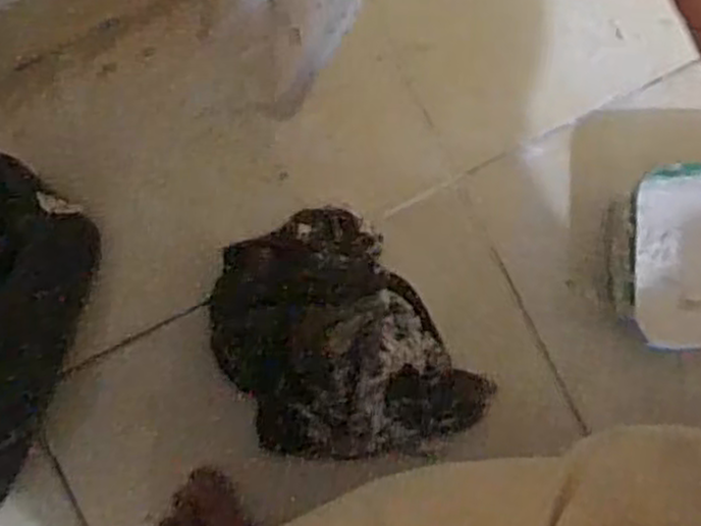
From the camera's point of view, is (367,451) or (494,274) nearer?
(367,451)

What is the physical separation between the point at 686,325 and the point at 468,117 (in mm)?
252

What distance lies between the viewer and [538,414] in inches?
26.45

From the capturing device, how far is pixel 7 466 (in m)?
0.63

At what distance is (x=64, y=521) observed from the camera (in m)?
0.66

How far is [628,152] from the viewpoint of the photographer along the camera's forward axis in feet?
2.19

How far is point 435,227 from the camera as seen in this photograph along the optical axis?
69.0 cm

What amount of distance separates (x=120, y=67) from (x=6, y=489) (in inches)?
13.89

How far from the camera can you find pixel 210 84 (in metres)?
0.68

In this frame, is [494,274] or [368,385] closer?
[368,385]

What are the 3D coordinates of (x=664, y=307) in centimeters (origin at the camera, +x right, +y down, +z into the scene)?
(26.3, 3.7, 66.4)

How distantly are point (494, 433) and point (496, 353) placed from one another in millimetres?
68

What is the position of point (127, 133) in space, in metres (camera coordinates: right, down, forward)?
(-0.187, -0.109, 0.676)

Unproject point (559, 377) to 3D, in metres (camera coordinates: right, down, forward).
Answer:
(0.178, 0.097, 0.676)

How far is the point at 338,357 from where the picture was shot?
2.080 ft

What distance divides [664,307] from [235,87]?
1.333 feet

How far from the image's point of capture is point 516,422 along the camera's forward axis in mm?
673

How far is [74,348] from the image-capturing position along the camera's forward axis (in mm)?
664

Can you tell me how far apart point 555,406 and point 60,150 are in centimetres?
46.2

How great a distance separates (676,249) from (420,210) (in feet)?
0.70
